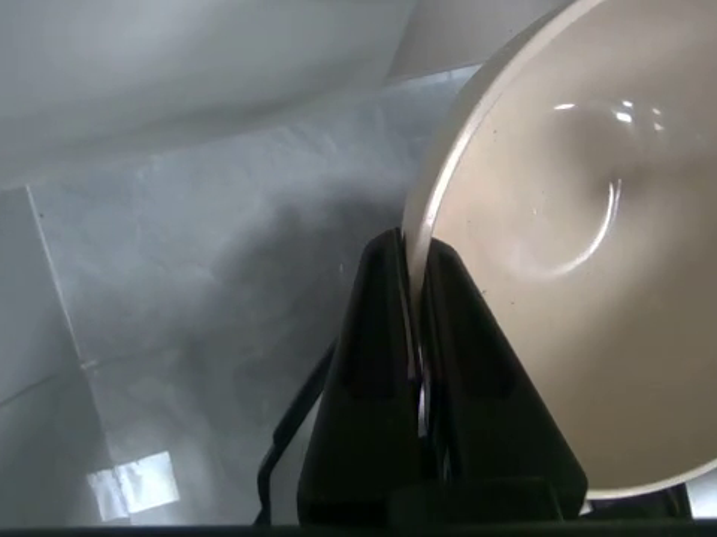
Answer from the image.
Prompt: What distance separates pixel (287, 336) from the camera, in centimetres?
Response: 63.8 centimetres.

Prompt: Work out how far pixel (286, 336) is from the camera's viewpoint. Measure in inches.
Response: 25.1 inches.

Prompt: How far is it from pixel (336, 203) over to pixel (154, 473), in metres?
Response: 0.435 metres.

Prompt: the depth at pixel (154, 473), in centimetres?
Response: 65.7 centimetres.

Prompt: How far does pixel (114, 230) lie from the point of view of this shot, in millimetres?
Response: 599 millimetres.

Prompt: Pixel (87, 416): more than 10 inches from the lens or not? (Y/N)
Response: Y.

